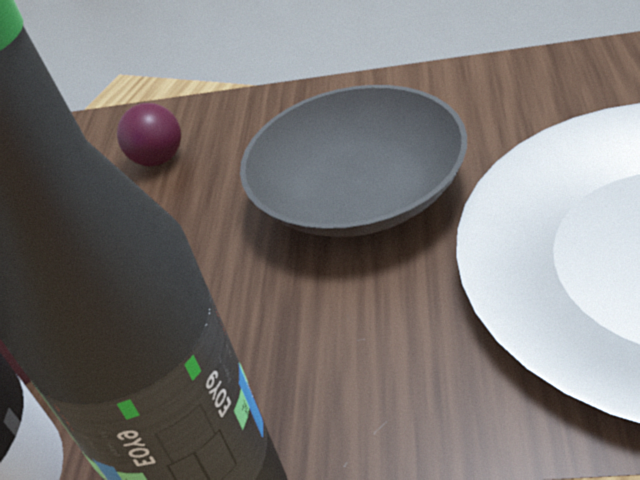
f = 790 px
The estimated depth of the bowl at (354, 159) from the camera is 0.466 m.
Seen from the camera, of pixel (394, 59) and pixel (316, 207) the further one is pixel (394, 59).
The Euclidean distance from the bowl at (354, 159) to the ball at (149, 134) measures 0.126 m.
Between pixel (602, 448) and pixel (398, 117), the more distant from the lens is pixel (398, 117).
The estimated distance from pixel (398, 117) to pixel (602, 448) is 0.229 m.
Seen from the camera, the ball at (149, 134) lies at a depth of 0.479 m.
